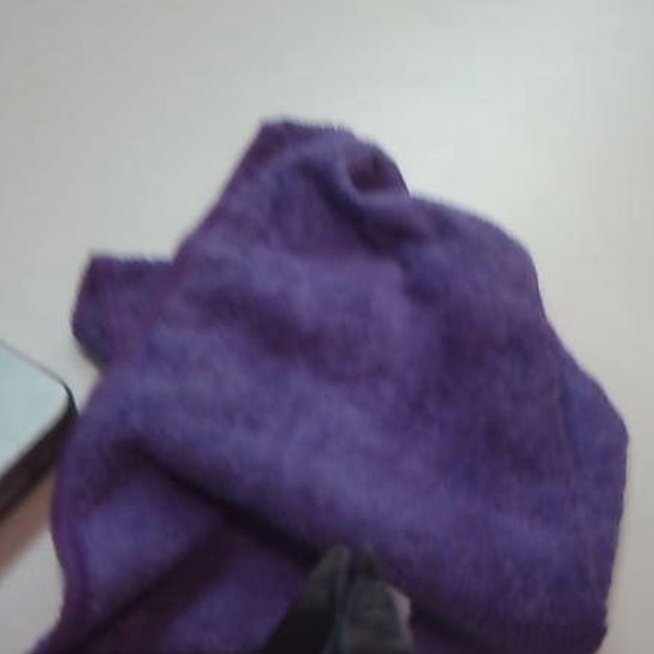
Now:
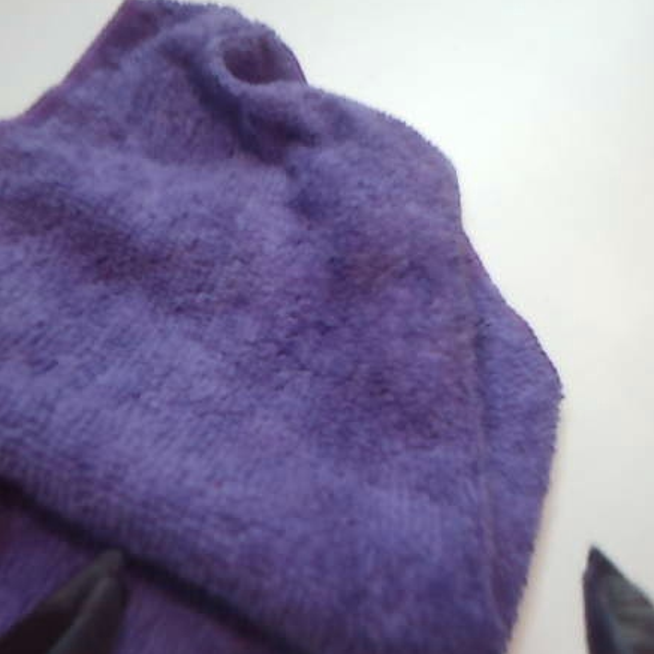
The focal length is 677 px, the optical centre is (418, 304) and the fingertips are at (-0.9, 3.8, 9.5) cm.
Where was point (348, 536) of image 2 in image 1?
[490, 546]
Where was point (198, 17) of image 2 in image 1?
[321, 138]
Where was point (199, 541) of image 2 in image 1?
[393, 550]
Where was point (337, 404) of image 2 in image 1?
[463, 450]
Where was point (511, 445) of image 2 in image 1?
[592, 478]
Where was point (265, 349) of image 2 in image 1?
[401, 406]
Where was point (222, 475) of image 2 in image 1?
[398, 503]
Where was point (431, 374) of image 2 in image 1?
[534, 427]
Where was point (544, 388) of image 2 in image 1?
[614, 435]
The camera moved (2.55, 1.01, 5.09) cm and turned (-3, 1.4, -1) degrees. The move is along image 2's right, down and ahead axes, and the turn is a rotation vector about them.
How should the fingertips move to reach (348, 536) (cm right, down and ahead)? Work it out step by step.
Match in image 1: (490, 546)
Lens distortion: small
Corrected for the turn = (490, 546) rotated by (3, -1.4, 1) degrees = (468, 507)
Parallax in x = 468 - 348 = 120 px
Pixels from centre = 468 - 418 = 50 px
Depth = (focal length · move right - pixels from centre · move ahead) / parallax = (677 · 2.55 - 50 · 5.09) / 120 = (1726.35 - 254.5) / 120 = 1471.85 / 120 = 12.3 cm
Right of the camera = (x - centre x) · depth / focal length = (348 - 418) · 12.3 / 677 = -1.3 cm
Down from the camera = (y - centre y) · depth / focal length = (536 - 304) · 12.3 / 677 = 4.2 cm
Offset = (right, down, depth) - fingertips = (-1.3, 4.2, 12.3) - (-0.9, 3.8, 9.5) = (-0.4, 0.4, 2.8) cm
Would closing now pinch that exact spot? no
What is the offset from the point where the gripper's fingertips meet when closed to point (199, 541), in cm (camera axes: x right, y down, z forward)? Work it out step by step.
Match in image 1: (393, 550)
Lens distortion: small
Corrected for the turn = (393, 550) rotated by (3, -1.4, 1) degrees = (373, 510)
Parallax in x = 373 - 199 = 174 px
Pixels from centre = 373 - 418 = -45 px
Depth = (focal length · move right - pixels from centre · move ahead) / parallax = (677 · 2.55 - (-45) · 5.09) / 174 = (1726.35 - (-229.05)) / 174 = 1955.4 / 174 = 11.2 cm
Right of the camera = (x - centre x) · depth / focal length = (199 - 418) · 11.2 / 677 = -3.6 cm
Down from the camera = (y - centre y) · depth / focal length = (541 - 304) · 11.2 / 677 = 3.9 cm
Offset = (right, down, depth) - fingertips = (-3.6, 3.9, 11.2) - (-0.9, 3.8, 9.5) = (-2.7, 0.1, 1.7) cm
Would closing now pinch that exact spot? maybe
